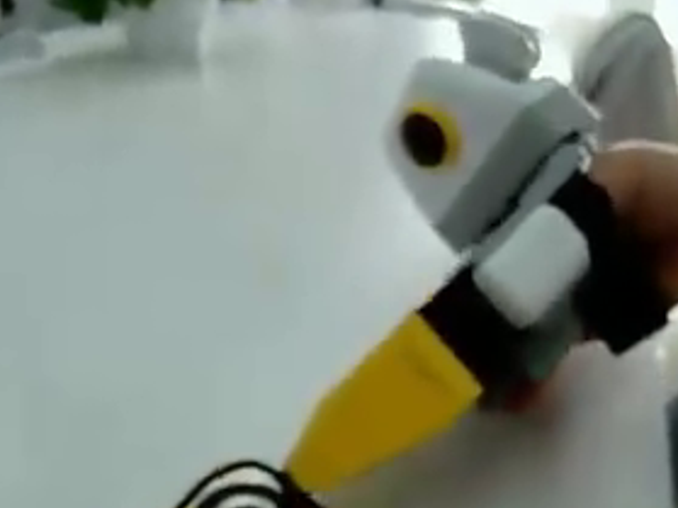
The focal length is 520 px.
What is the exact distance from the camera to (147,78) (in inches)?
23.16

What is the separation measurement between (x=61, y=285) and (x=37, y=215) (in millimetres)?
85

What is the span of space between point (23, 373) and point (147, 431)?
2.38 inches

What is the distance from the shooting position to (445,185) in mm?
201

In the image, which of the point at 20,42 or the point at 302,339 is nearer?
the point at 302,339

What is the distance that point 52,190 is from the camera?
1.007 ft

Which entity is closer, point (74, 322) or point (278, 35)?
point (74, 322)

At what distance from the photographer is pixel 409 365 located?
0.120m

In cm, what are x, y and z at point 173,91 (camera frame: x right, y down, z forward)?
(-17.9, -18.5, 53.8)

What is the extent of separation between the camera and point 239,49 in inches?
31.19

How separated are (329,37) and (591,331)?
927 mm

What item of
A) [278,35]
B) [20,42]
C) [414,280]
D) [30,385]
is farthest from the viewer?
[278,35]

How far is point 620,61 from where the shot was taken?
0.772 meters

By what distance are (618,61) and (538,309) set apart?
86.9 cm

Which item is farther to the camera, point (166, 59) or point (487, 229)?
point (166, 59)

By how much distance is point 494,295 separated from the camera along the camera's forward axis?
12.8cm

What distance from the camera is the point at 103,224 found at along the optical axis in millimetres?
275

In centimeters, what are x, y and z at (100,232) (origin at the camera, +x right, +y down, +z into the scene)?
(-13.2, -1.3, 26.6)

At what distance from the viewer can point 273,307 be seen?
0.229 metres

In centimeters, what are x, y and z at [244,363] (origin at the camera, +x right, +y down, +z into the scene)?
(-3.6, 4.3, 19.6)

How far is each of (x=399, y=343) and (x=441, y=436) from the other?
0.242 feet

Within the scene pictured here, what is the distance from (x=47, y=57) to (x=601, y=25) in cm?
103.0

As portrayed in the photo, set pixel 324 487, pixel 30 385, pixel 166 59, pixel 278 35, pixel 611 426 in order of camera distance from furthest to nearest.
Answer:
pixel 278 35 > pixel 166 59 > pixel 611 426 > pixel 30 385 > pixel 324 487
